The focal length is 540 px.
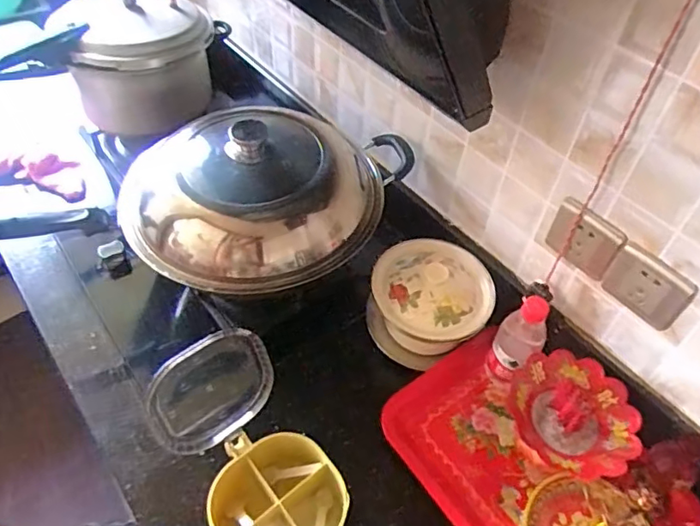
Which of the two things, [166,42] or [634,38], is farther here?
[166,42]

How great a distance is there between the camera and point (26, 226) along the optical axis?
2.339 feet

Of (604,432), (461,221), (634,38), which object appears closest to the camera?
(634,38)

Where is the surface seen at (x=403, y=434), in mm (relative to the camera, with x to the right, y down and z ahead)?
(75, 234, 760)

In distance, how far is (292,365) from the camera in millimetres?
850

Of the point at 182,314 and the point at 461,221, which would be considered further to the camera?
the point at 182,314

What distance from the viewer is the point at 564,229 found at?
687 millimetres

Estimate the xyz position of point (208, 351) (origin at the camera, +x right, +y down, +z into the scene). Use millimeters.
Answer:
(-150, 93, 598)

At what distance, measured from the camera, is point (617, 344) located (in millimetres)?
719

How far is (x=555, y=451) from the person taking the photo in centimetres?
67.3

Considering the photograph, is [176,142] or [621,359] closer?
[621,359]

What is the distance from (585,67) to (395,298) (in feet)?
1.30

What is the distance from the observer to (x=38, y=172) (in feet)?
3.33

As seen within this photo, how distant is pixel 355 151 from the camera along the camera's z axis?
865mm

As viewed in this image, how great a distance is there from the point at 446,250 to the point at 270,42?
0.57 metres

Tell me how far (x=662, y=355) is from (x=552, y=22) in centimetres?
42.7

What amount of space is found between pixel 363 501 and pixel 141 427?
315 millimetres

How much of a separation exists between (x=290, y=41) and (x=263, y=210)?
1.620ft

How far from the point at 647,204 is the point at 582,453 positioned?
12.55 inches

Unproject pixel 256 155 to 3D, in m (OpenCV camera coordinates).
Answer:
(-0.126, -0.145, 0.734)

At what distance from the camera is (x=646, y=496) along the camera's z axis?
1.699ft

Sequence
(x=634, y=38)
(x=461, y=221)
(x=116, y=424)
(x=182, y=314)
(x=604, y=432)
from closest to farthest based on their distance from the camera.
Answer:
(x=634, y=38) < (x=604, y=432) < (x=116, y=424) < (x=461, y=221) < (x=182, y=314)

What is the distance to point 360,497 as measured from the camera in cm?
72.3
